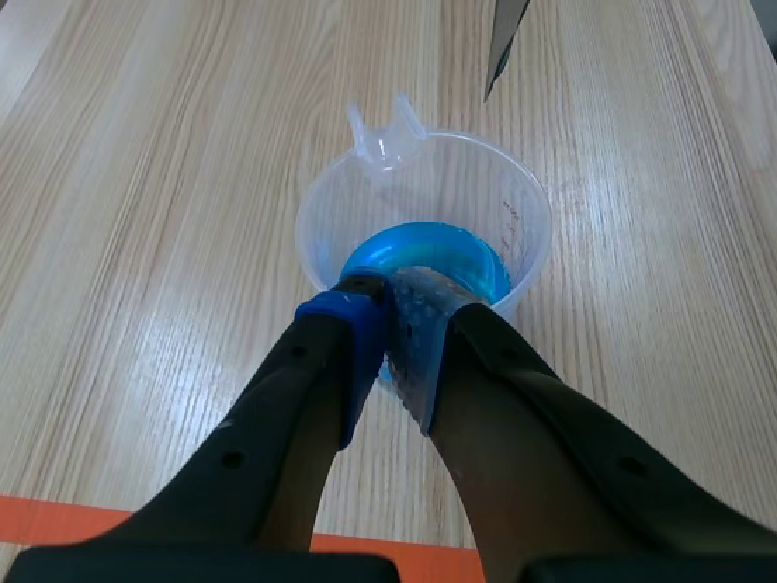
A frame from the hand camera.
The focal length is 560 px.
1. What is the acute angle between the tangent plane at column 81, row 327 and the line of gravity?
90°
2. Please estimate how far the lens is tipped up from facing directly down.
31°
